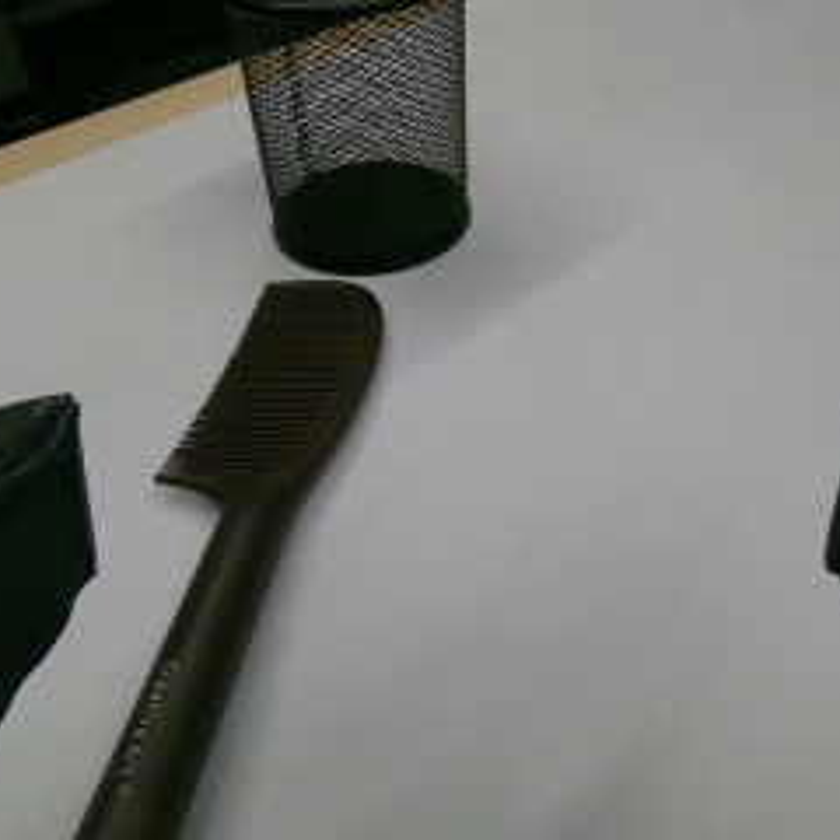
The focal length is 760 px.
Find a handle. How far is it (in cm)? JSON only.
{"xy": [152, 778], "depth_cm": 14.7}
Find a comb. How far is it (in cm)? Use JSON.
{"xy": [267, 428], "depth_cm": 22.7}
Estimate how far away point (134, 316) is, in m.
0.285
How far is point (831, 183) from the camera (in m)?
0.320
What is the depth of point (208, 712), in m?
0.161
